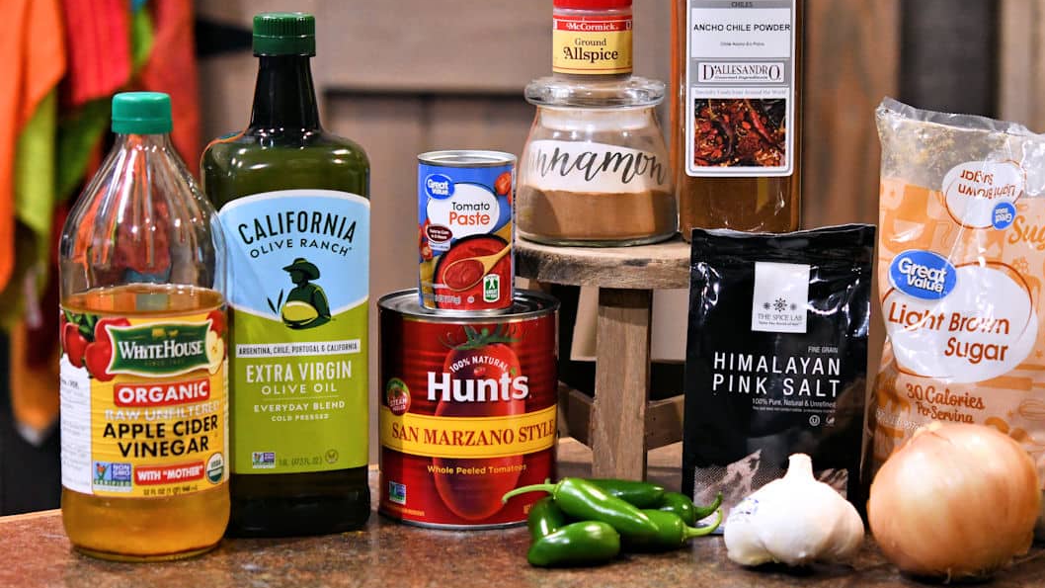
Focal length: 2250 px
> From the apple cider vinegar bottle seen at (141, 352), how far is the black pouch seen at (775, 359) (meters)? Number only.
0.35
> How far would I have to move to get from the brown sugar inside bag seen at (1018, 294) to the olive oil bottle seen at (294, 300) in a straight line (meters)? Number only.
0.40
> What's the depth to the apple cider vinegar bottle seen at (141, 352) (meters)? Number only.
1.18
